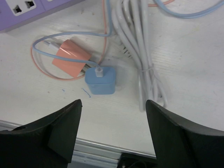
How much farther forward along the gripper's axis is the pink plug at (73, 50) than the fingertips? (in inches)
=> 3.2 inches.
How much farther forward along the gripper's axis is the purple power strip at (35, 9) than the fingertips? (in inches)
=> 3.6 inches.
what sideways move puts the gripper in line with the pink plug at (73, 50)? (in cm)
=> 5.7 centimeters left.
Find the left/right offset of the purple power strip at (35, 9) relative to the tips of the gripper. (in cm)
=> 9.4 centimeters left.
